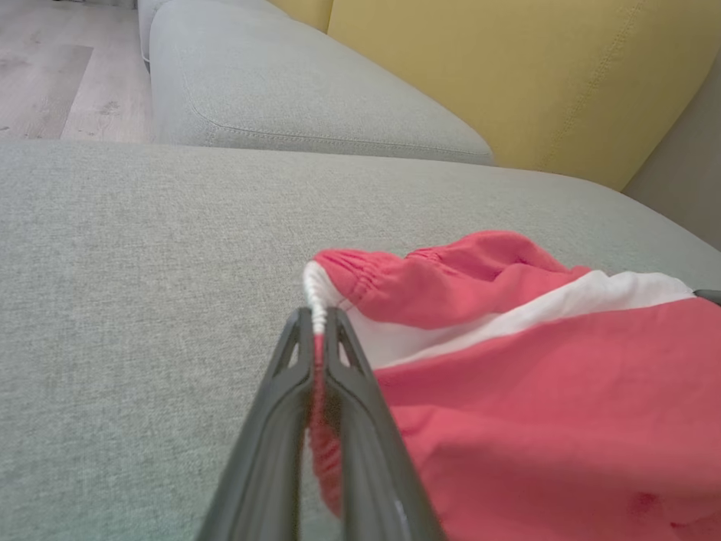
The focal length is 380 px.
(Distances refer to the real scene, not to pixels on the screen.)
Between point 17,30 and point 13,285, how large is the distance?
7.950ft

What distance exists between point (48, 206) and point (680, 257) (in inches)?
21.28

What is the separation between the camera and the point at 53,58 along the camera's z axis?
4.684 ft

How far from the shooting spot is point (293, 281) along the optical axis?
19.0 centimetres

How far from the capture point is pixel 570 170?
0.741 m

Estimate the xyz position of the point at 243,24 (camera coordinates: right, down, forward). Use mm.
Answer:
(-283, -597, 895)

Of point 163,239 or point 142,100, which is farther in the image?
point 142,100

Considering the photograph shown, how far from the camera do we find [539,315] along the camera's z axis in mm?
166

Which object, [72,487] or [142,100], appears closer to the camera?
[72,487]

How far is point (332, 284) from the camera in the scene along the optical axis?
11.6cm

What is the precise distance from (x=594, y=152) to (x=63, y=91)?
1.597 meters

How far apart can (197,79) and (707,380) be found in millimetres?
656

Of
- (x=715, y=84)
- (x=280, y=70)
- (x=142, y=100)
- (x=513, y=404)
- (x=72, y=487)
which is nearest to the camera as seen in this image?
(x=72, y=487)

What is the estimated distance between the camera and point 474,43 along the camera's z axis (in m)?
0.825

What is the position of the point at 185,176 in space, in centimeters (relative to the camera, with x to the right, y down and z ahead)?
(-12.1, -6.5, 25.0)

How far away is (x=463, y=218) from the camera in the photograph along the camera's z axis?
305 millimetres

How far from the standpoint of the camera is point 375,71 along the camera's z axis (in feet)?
2.857

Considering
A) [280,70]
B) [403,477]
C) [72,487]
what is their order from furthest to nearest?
[280,70], [72,487], [403,477]

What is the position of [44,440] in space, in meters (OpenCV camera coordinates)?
(-0.099, 0.053, 0.102)

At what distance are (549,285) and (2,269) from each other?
0.247 metres

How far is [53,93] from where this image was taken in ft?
3.856

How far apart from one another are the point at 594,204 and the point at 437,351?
421mm

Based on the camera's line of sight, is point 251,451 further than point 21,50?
No
